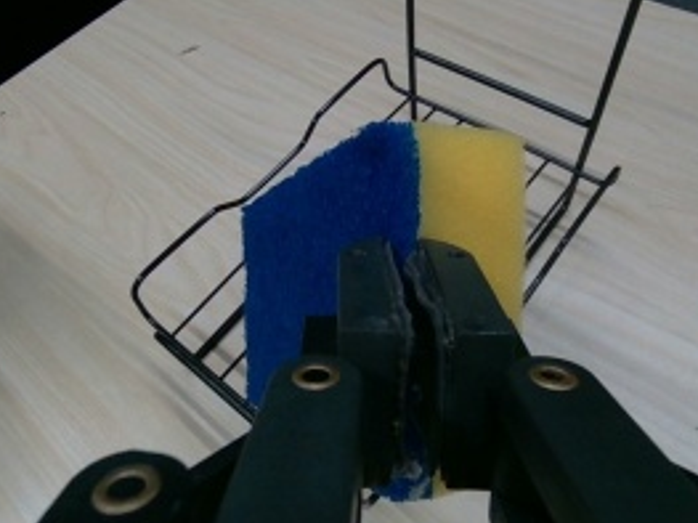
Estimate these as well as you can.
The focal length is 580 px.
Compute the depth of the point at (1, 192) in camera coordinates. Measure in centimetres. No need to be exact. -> 40
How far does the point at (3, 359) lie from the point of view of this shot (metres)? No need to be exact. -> 0.32
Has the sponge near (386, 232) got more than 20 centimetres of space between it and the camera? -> no
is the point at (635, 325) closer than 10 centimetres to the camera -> no
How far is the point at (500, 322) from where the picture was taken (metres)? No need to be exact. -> 0.08
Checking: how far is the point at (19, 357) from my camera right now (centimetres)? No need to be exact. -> 32
